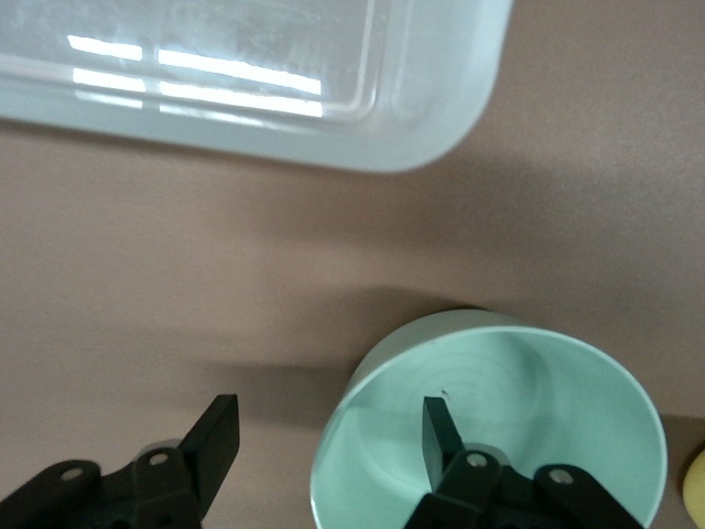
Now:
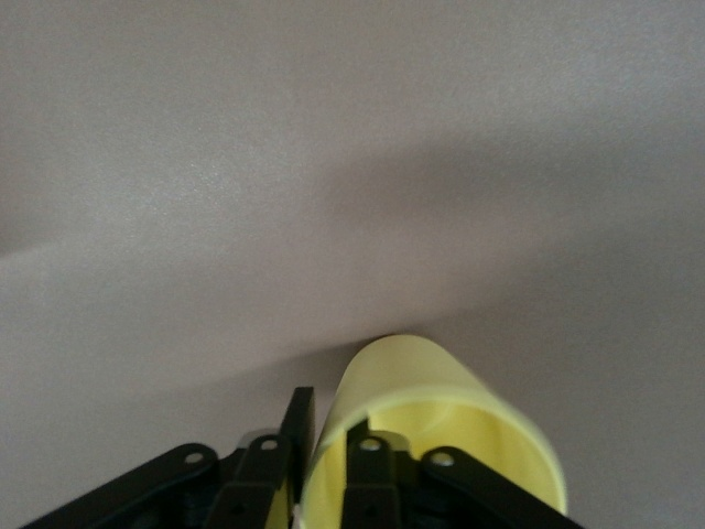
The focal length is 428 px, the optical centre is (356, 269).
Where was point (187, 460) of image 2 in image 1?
on the gripper
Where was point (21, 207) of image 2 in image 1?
[498, 152]
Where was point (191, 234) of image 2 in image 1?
[653, 256]
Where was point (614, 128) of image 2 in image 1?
out of view
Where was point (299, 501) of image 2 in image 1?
on the gripper
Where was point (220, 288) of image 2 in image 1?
[645, 320]
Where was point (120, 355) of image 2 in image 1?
[501, 348]
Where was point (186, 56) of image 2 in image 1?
out of view
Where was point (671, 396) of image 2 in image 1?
out of view
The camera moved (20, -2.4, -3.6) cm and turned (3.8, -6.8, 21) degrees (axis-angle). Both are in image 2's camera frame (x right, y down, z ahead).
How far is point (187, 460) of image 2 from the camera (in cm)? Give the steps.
Match in image 1: it moves with the camera, so can't triangulate
Depth ≈ 10.9 cm
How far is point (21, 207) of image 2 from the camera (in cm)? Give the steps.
Match in image 1: (498, 152)
Lens distortion: small
With the camera's turn undone = (498, 152) rotated by (-3.8, 6.8, -21) degrees = (504, 124)
Parallax in x = 504 − 21 = 483 px
Pixels from centre = 504 − 356 = 148 px
Depth = (focal length × move right − pixels from centre × move ahead) ÷ parallax = (428 × 20 − 148 × (-3.6)) ÷ 483 = (8560 − (-532.8)) ÷ 483 = 9092.8 ÷ 483 = 18.8 cm
